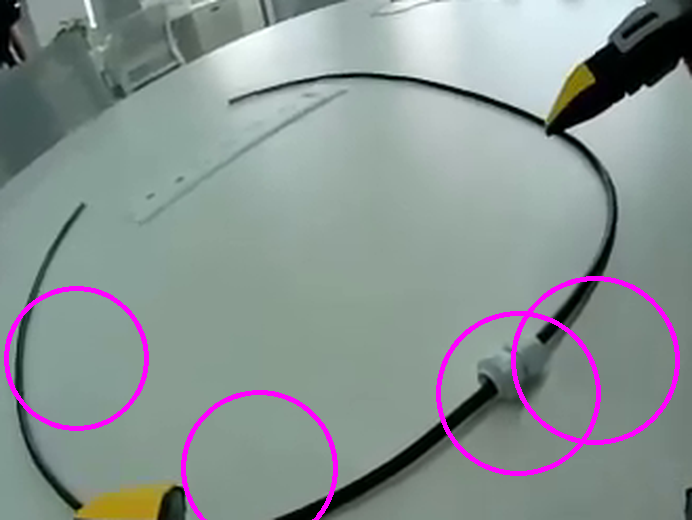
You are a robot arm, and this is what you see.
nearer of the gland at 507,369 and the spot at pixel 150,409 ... gland at 507,369
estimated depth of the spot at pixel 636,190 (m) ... 0.277
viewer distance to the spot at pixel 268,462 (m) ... 0.190
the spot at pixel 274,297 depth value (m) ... 0.271
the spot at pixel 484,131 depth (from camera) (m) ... 0.379
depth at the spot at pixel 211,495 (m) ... 0.182
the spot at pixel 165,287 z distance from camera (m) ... 0.308
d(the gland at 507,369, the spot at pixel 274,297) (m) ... 0.149
